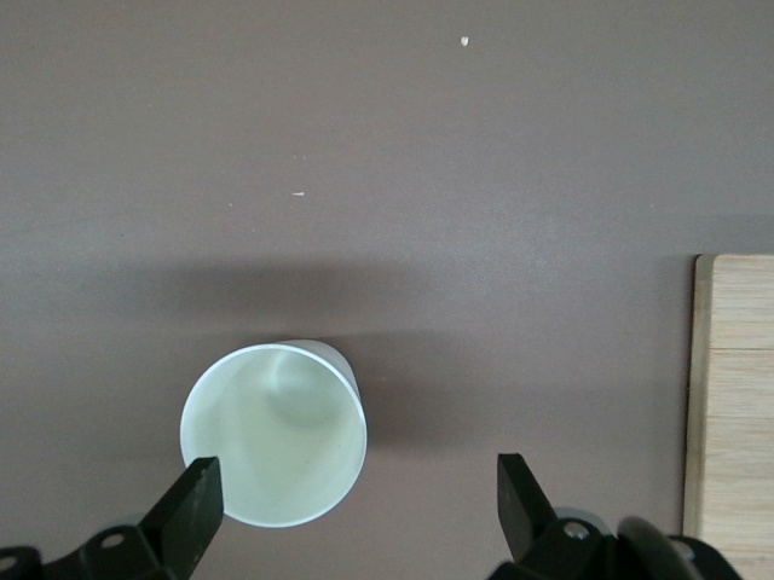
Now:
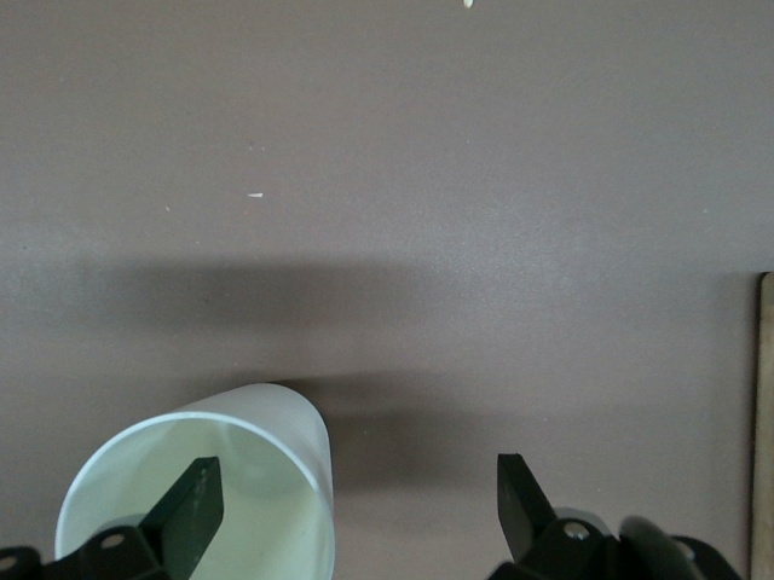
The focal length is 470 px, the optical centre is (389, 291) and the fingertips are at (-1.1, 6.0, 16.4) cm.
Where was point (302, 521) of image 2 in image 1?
[338, 438]
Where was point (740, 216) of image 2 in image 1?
[680, 210]
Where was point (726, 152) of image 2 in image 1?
[668, 159]
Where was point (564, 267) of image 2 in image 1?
[539, 250]
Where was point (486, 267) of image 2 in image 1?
[478, 250]
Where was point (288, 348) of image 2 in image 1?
[323, 313]
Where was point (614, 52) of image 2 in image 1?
[580, 80]
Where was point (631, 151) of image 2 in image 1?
[593, 158]
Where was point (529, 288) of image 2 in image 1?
[511, 266]
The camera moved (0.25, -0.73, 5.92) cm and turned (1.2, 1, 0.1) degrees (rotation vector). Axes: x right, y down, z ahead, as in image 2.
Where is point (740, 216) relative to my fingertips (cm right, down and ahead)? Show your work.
Match in image 1: (680, 210)
Lens distortion: small
With the camera's turn undone = (680, 210) rotated by (-1.2, -1, -0.1) degrees = (668, 220)
Parallax in x = 668 - 740 = -72 px
Pixels from centre = 668 - 389 = 279 px
Depth = (focal length × move right - pixels from centre × move ahead) / parallax = (470 × 0.25 - 279 × 5.92) / (-72) = (117.5 - 1651.68) / (-72) = -1534.18 / (-72) = 21.3 cm
Right of the camera ≈ 16.2 cm
Down from the camera ≈ -3.4 cm
From the fingertips = (right, down, depth) - fingertips = (16.2, -3.4, 21.3) - (-1.1, 6.0, 16.4) = (17.3, -9.4, 4.9) cm
Between the fingers? no
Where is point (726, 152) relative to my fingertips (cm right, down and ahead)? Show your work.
Match in image 1: (668, 159)
Lens distortion: small
With the camera's turn undone = (668, 159) rotated by (-1.2, -1, -0.1) degrees = (655, 170)
Parallax in x = 655 - 726 = -71 px
Pixels from centre = 655 - 389 = 266 px
Depth = (focal length × move right - pixels from centre × move ahead) / parallax = (470 × 0.25 - 266 × 5.92) / (-71) = (117.5 - 1574.72) / (-71) = -1457.22 / (-71) = 20.5 cm
Right of the camera ≈ 14.9 cm
Down from the camera ≈ -6.1 cm
From the fingertips = (right, down, depth) - fingertips = (14.9, -6.1, 20.5) - (-1.1, 6.0, 16.4) = (16.0, -12.1, 4.1) cm
Between the fingers? no
